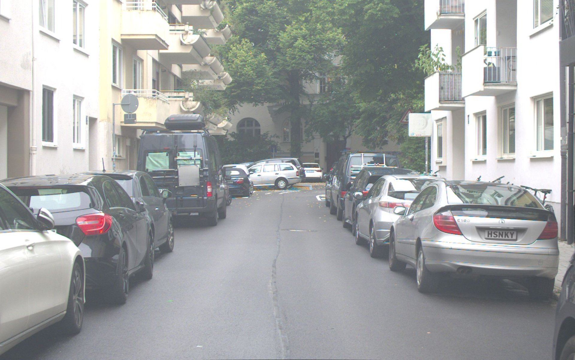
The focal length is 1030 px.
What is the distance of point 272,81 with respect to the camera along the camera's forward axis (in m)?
69.6

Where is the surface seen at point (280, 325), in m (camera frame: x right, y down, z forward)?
(-0.05, 1.42, 9.89)

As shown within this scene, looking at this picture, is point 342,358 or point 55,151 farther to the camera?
point 55,151

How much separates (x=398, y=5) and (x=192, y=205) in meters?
18.7

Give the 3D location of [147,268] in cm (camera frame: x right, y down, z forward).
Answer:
(-174, 115, 1292)

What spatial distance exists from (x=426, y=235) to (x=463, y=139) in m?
21.2

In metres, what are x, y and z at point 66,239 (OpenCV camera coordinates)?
(-1.92, 0.54, 8.95)

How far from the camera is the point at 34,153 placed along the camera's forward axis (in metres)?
23.5

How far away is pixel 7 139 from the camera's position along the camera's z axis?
23467 millimetres

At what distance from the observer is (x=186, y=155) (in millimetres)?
25360

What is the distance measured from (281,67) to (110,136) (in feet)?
136

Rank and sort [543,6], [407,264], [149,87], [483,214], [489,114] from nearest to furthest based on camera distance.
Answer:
[483,214], [407,264], [543,6], [489,114], [149,87]

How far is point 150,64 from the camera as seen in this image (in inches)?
1541

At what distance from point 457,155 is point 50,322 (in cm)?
2745

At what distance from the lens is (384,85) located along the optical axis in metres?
48.2

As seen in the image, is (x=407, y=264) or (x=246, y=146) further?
(x=246, y=146)

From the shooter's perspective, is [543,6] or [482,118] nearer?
[543,6]

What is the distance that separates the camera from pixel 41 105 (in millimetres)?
23781

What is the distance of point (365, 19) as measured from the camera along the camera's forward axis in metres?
41.1

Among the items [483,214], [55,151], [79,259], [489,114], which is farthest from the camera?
[489,114]

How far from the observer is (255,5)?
7014 cm

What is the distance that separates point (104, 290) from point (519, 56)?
1786cm

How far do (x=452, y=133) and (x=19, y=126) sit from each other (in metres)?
18.1
